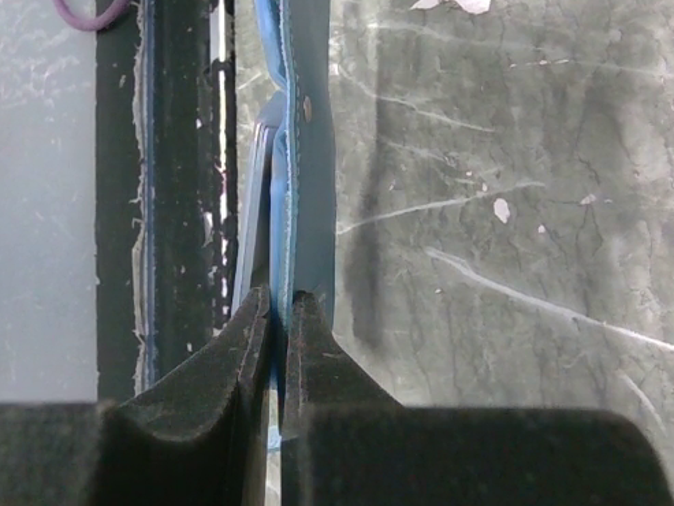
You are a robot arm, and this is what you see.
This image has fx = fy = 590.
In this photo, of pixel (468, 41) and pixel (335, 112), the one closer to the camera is pixel (468, 41).
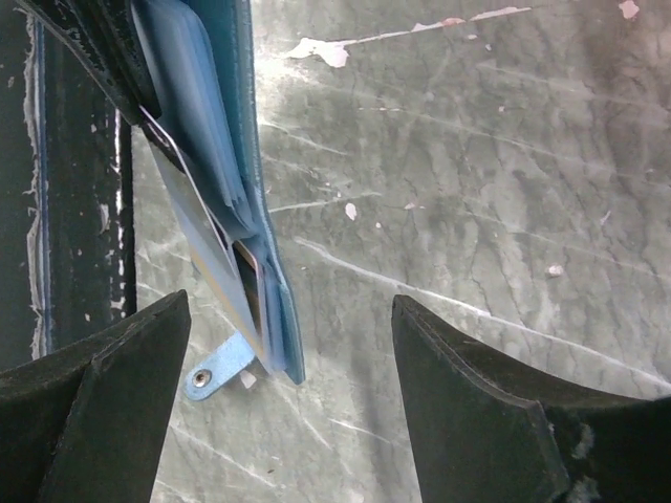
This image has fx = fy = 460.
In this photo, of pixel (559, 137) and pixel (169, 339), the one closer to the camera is pixel (169, 339).
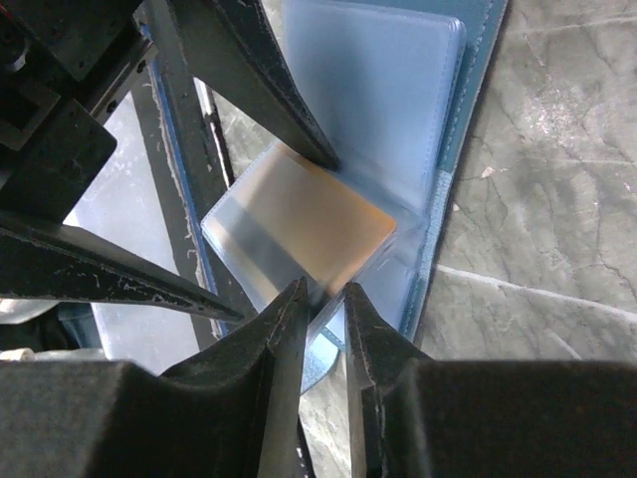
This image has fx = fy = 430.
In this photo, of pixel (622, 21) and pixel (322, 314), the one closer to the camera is pixel (622, 21).
